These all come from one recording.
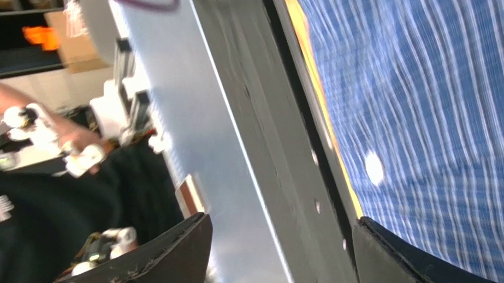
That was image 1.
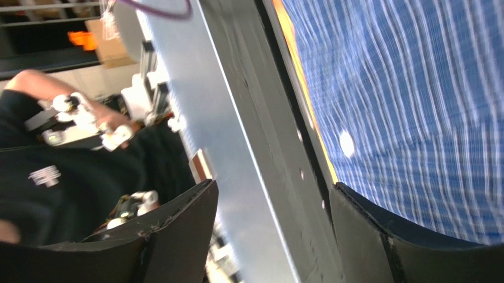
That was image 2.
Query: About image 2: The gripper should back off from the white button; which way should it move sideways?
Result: Left.
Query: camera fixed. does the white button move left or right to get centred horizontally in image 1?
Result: Left.
